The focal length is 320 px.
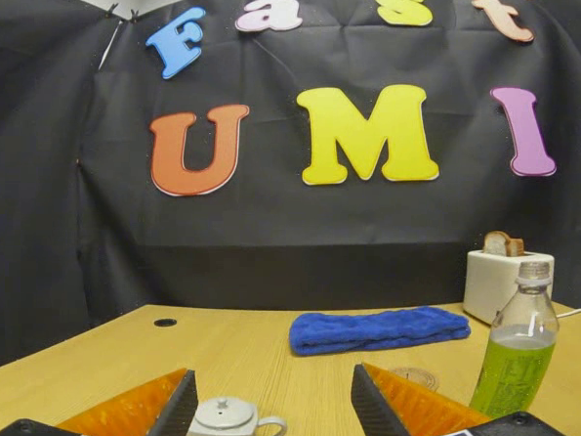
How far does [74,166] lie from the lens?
83.4cm

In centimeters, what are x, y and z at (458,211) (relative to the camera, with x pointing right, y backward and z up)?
(40.0, -66.7, 2.4)

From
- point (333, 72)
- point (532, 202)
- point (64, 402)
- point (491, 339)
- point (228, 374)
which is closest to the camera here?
point (491, 339)

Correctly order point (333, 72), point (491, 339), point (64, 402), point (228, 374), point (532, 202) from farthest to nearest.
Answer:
point (333, 72), point (532, 202), point (228, 374), point (64, 402), point (491, 339)

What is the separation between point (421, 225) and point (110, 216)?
860 millimetres

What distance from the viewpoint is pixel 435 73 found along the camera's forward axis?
0.71 meters

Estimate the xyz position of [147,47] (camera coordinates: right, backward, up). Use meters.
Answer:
(-0.515, -0.921, 0.747)

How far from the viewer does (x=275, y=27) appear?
83.3 cm

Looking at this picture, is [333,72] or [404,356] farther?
[333,72]

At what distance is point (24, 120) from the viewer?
651 mm

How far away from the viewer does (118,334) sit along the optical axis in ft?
1.71

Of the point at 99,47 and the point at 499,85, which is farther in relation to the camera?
the point at 99,47

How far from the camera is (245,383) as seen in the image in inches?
14.10

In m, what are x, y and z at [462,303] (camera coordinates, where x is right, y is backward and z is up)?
(0.421, -0.647, -0.224)

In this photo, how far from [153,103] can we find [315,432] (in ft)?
3.44

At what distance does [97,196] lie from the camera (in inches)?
33.10

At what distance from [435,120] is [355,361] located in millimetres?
655

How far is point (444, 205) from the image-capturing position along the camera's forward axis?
676 mm

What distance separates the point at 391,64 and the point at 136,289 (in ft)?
3.41

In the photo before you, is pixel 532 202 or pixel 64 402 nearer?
pixel 64 402

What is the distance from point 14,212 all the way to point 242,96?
0.77m

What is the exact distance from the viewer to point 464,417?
0.256 feet

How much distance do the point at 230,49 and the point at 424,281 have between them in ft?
3.11
